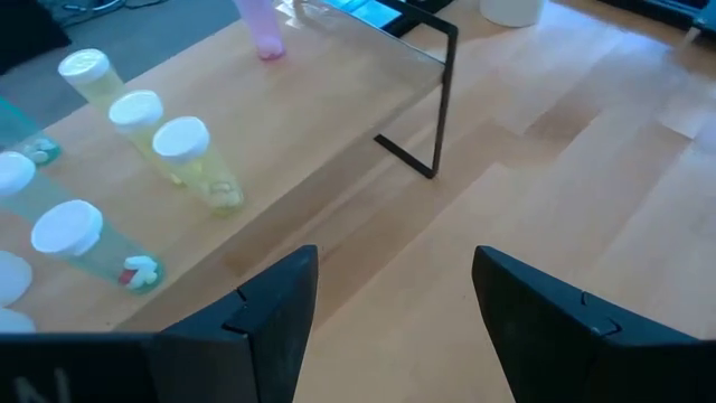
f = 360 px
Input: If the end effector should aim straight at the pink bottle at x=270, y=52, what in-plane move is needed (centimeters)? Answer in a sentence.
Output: Aiming the tool tip at the pink bottle at x=270, y=52 without moving forward requires 8.8 cm to the left and 7.3 cm up.
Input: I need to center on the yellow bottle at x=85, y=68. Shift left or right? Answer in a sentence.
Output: With respect to the fingers, the yellow bottle at x=85, y=68 is located on the left.
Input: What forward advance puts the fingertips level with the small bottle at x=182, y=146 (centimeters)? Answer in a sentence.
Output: Measured along the approach axis, the fingertips are short of the small bottle at x=182, y=146 by 8.2 cm.
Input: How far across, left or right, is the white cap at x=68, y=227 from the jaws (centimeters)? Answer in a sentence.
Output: The side-to-side move that centers the gripper on the white cap at x=68, y=227 is 14.2 cm to the left.
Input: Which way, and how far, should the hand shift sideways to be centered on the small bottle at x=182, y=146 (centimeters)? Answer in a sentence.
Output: Lining my fingers up with the small bottle at x=182, y=146 takes a sideways move of 10.0 cm to the left.
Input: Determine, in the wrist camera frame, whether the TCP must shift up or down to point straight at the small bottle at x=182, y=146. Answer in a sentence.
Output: In image space, the end effector points at the small bottle at x=182, y=146 after moving up.
